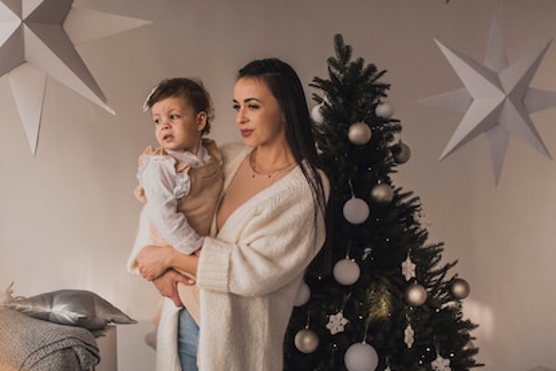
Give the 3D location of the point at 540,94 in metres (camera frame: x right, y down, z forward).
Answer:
(0.86, -0.30, 2.47)

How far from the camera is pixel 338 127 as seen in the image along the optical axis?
2.16 meters

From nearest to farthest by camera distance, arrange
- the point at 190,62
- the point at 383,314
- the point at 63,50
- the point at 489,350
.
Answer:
1. the point at 63,50
2. the point at 383,314
3. the point at 190,62
4. the point at 489,350

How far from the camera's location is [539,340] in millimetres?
3648

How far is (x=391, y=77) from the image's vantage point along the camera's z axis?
3.43 m

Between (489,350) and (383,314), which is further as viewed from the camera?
(489,350)

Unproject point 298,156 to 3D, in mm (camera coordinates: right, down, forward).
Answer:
(51, -75, 1865)

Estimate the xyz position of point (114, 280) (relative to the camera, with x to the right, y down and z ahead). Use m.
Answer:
(-0.72, 0.42, 3.14)

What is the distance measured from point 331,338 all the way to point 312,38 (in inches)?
62.2

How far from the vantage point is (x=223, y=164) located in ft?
6.58

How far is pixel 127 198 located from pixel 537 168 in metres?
1.95

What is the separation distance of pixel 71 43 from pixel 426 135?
2.11 m

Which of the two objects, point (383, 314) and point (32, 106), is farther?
point (383, 314)

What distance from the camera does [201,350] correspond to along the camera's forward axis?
178cm

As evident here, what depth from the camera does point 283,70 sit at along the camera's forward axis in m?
1.84

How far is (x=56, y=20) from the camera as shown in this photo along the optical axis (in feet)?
5.73

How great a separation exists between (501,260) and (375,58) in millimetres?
1173

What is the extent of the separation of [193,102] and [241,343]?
63 cm

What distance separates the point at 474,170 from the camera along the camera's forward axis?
11.7ft

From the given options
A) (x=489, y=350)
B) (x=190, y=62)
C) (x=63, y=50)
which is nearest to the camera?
(x=63, y=50)

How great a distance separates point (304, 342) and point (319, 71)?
1562 millimetres

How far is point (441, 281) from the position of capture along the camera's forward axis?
2.33 metres

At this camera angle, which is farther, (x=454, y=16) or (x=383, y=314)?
(x=454, y=16)
